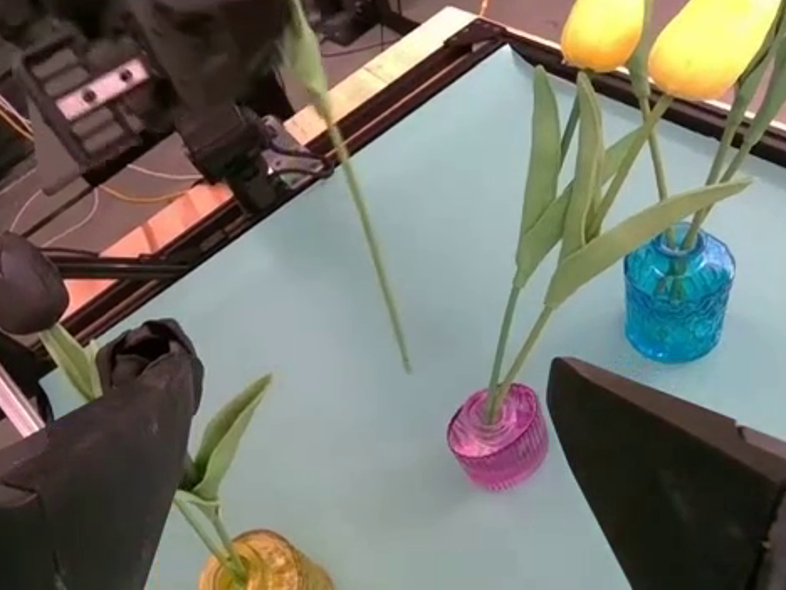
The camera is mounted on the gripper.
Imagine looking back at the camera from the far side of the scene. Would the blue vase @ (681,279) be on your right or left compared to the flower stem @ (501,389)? Left
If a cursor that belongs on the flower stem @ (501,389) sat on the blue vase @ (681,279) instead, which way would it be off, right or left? Right
